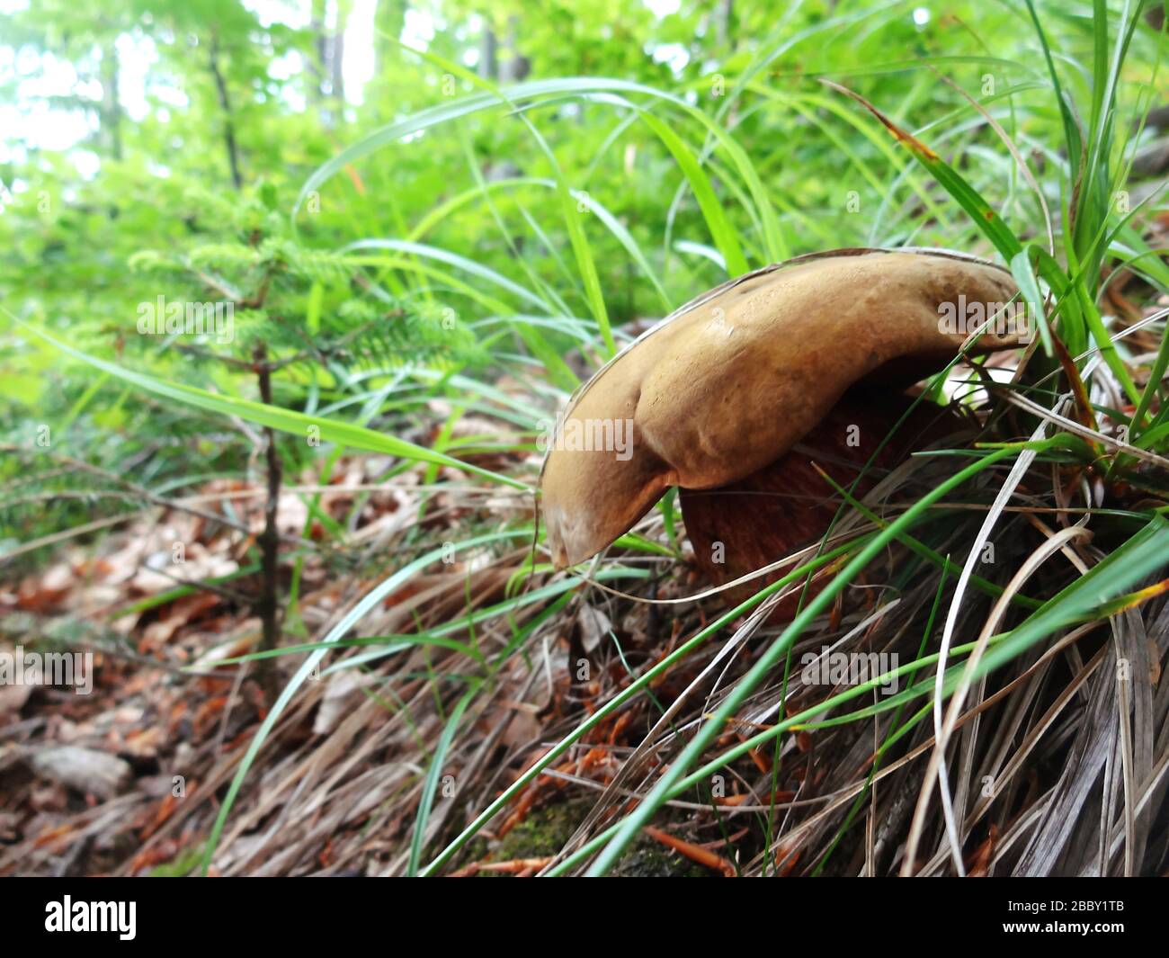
estimated depth of the brown mushroom cap at x=751, y=379	184 mm
